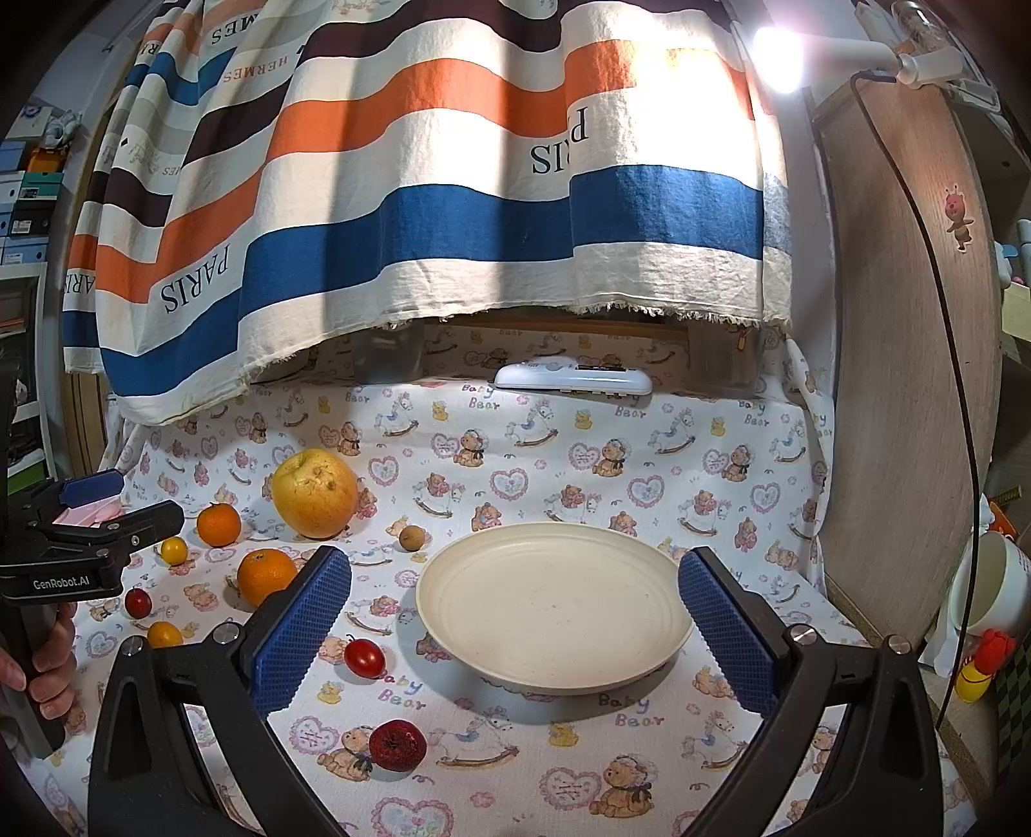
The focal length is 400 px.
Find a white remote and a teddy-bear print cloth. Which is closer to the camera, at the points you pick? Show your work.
White remote: pixel (560, 373), depth ≈ 34.1 cm
Teddy-bear print cloth: pixel (452, 454), depth ≈ 37.7 cm
Depths: 34.1 < 37.7
Answer: white remote
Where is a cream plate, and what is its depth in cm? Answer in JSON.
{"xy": [553, 608], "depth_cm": 26.3}
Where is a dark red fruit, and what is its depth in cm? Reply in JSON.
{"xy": [395, 745], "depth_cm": 13.2}
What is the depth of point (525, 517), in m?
0.378
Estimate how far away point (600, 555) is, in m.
0.323
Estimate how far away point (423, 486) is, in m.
0.386
